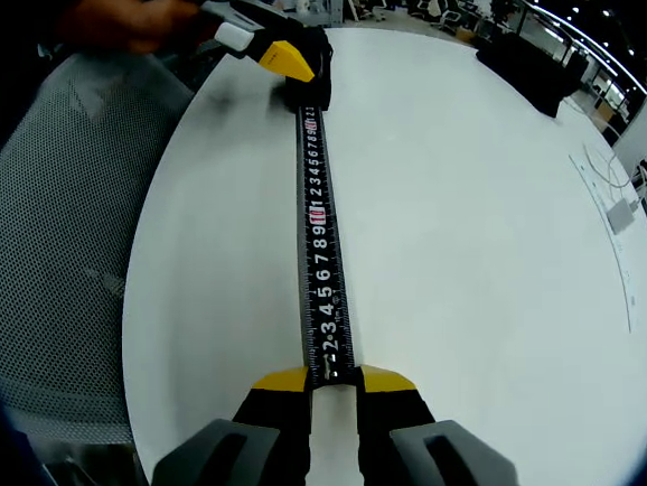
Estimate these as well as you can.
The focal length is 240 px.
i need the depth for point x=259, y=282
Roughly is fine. Roughly 15 centimetres from the viewpoint.
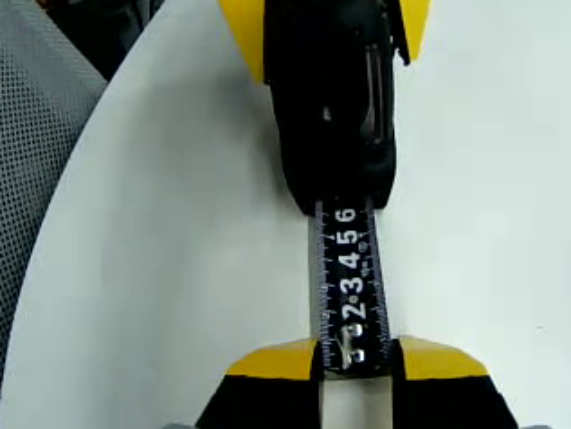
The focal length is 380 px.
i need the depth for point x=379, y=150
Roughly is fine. Roughly 13 centimetres from the viewpoint.
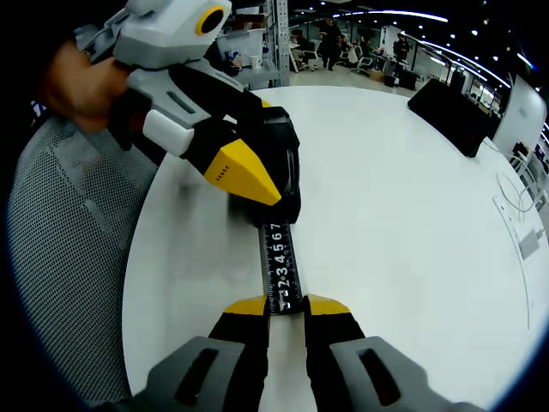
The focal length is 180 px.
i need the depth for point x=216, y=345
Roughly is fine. Roughly 5 centimetres from the viewpoint.
